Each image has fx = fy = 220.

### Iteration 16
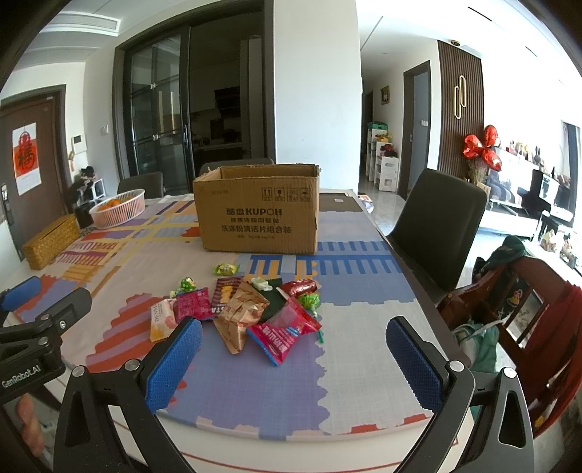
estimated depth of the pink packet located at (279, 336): 9.3 in

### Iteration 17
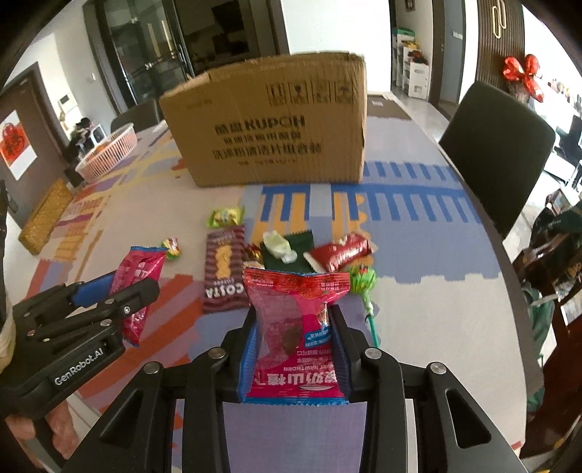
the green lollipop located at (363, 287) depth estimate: 6.5 in

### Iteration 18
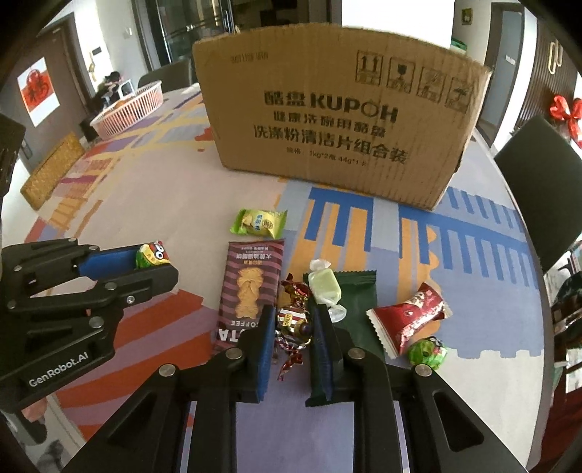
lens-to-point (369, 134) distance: 5.8 in
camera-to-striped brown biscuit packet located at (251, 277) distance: 6.1 in
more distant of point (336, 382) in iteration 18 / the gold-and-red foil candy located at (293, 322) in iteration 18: the gold-and-red foil candy located at (293, 322) in iteration 18

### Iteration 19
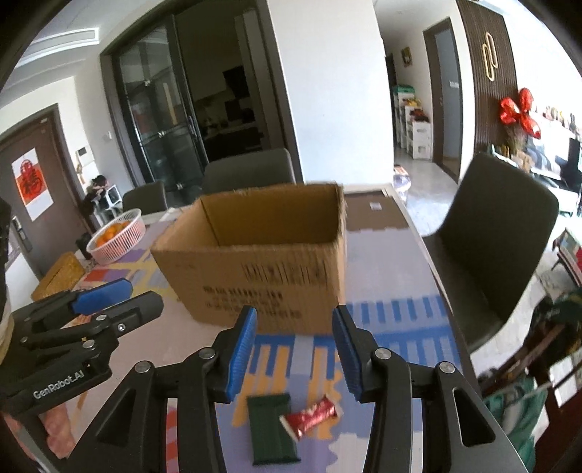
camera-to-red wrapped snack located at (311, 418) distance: 7.0 in
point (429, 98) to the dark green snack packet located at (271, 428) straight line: 146.8 in
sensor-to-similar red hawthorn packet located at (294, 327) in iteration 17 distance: 3.8 in
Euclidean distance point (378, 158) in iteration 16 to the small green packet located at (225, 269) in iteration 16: 149.1 in

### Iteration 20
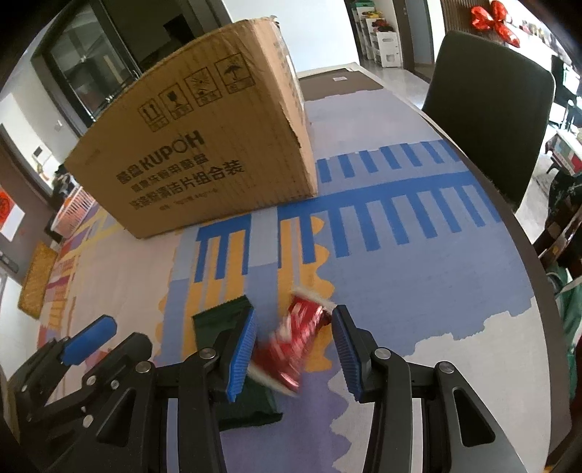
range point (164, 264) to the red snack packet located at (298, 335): 6.5 in
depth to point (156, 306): 7.1 in
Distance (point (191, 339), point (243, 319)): 3.3 in

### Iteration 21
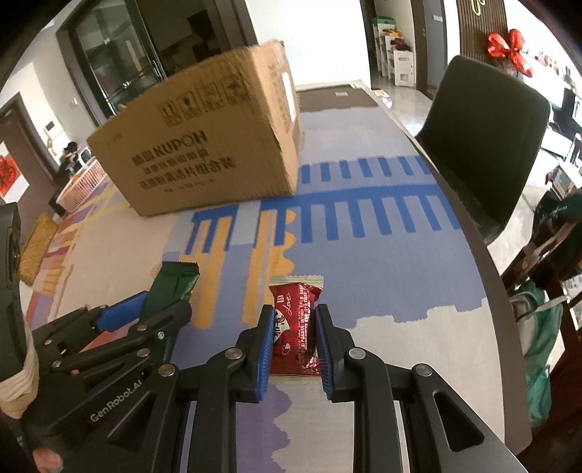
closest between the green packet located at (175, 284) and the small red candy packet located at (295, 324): the small red candy packet
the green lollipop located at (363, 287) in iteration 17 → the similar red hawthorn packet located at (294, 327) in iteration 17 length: 3.5 in
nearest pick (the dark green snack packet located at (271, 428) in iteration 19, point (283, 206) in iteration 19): the dark green snack packet located at (271, 428) in iteration 19
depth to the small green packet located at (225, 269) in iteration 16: 14.5 in
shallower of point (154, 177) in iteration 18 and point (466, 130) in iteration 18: point (466, 130) in iteration 18
